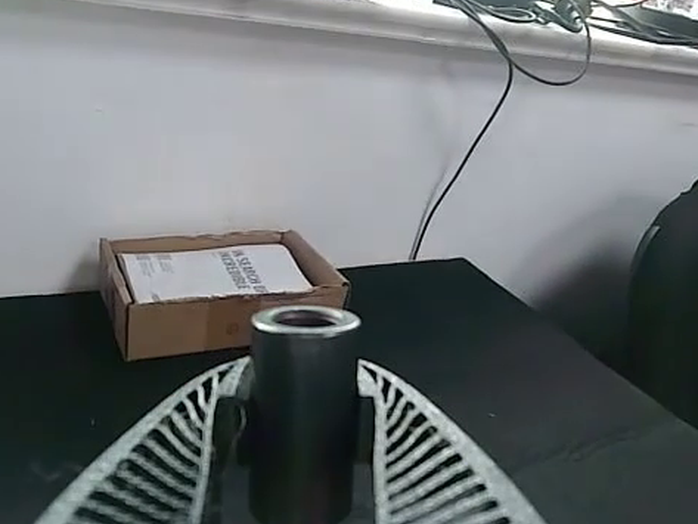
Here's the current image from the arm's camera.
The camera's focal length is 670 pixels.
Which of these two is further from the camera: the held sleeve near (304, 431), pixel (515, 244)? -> pixel (515, 244)
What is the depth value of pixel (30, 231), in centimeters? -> Estimated at 54.3 centimeters.
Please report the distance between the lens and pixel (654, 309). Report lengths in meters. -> The camera is 0.748 meters from pixel (654, 309).
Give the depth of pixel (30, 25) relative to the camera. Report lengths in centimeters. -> Its depth is about 48.3 centimeters.
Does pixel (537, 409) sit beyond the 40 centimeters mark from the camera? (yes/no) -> Yes.
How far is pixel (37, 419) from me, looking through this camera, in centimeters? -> The camera is 44.1 centimeters from pixel (37, 419).
